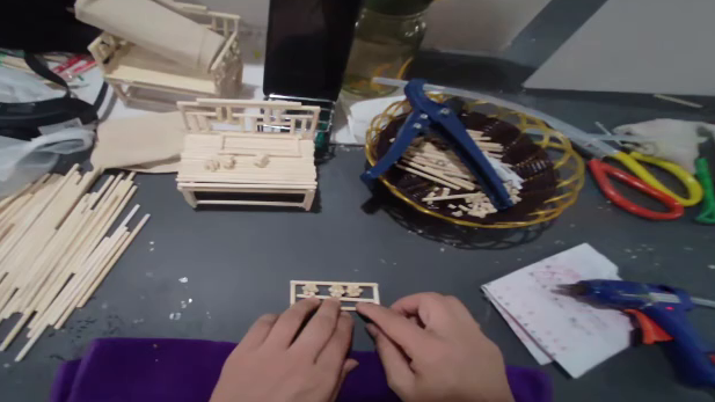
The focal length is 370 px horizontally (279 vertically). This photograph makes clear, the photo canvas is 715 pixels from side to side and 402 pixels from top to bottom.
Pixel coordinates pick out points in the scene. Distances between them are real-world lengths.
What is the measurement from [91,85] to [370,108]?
0.332 metres

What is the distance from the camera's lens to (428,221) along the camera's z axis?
1.272 feet

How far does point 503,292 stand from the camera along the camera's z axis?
34.7cm

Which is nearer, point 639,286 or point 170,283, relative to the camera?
point 170,283

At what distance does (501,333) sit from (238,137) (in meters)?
0.330

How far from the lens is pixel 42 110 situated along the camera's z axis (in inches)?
12.19

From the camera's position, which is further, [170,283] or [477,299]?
[477,299]

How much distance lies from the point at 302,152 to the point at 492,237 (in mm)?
220

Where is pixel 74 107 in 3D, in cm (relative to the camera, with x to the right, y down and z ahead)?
(-28.1, -12.6, 33.2)

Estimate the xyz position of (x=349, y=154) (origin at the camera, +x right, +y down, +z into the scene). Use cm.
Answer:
(-1.2, -6.7, 42.2)

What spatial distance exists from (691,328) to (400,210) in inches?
10.48

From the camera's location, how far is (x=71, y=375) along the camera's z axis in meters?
0.216

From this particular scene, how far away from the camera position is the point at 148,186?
342 millimetres

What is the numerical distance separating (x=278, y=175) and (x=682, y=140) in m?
0.474

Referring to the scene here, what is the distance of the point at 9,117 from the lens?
0.963 feet

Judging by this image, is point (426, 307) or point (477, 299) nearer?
point (426, 307)

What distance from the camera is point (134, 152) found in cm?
35.1

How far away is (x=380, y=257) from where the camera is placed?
34.8 cm

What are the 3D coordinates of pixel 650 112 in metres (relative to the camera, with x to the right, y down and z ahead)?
(0.389, -0.155, 0.607)

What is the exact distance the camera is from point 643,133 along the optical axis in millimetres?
509

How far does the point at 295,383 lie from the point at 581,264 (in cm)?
31.5
